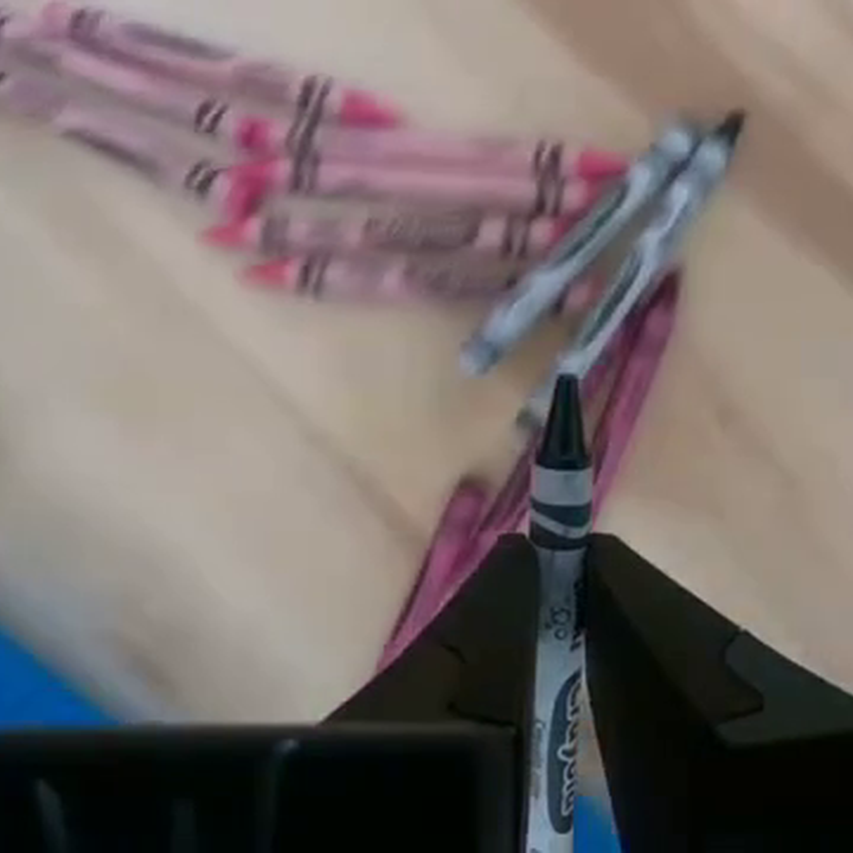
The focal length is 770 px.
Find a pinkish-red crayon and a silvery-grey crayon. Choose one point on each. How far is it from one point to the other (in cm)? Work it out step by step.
Pinkish-red crayon: at (304, 176), depth ≈ 19.0 cm
Silvery-grey crayon: at (579, 247), depth ≈ 18.3 cm
Offset across the image ≈ 7.0 cm
Depth offset = 19.0 − 18.3 = 0.7 cm
Distance = √(offset across the image² + depth offset²) = √(7.0² + 0.7²) = 7.0 cm
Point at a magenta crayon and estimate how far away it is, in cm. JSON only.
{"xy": [200, 62], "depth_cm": 19.1}
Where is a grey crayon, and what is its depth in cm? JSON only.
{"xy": [690, 190], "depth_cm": 18.5}
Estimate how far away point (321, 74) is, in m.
0.19
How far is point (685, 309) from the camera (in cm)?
19.2
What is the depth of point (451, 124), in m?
0.19
